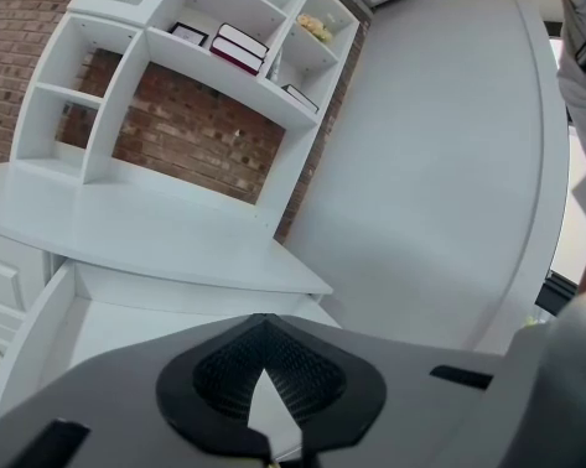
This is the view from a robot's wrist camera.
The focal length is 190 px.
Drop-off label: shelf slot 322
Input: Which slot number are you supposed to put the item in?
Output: Slot 322
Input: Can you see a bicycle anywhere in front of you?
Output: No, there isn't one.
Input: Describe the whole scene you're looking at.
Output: A white desk with a shelving hutch stands against a red brick wall, with a few books and small decorations on its shelves. A large plain pale panel or wall fills the right side. Dark and grey parts of the gripper show along the bottom, and the whole view is tilted and curved by a wide-angle lens.
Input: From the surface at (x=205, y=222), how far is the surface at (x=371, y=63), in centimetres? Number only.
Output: 137.4
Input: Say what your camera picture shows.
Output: It shows a tilted wide-angle view of a white desk and shelves against a red brick wall, with the gripper in the foreground.
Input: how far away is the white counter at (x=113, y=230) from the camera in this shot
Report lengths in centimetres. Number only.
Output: 26.0
